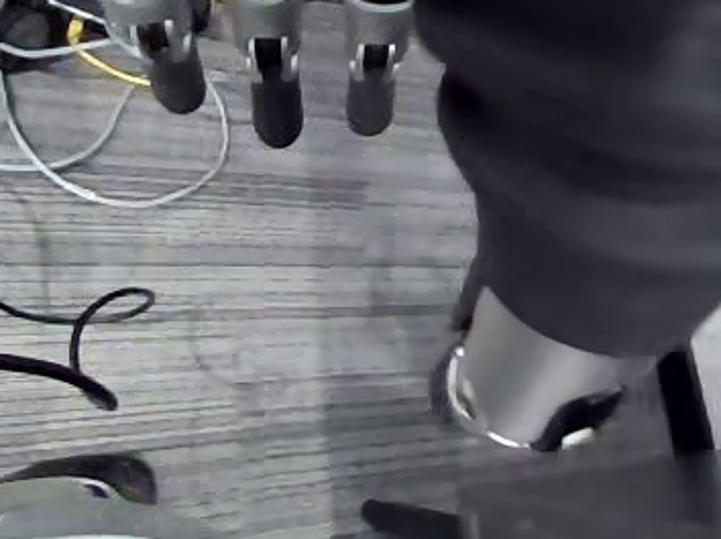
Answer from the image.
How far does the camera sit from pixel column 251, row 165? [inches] 25.6 in
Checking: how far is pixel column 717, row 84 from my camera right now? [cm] 6.3 cm
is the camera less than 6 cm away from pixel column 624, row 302 no
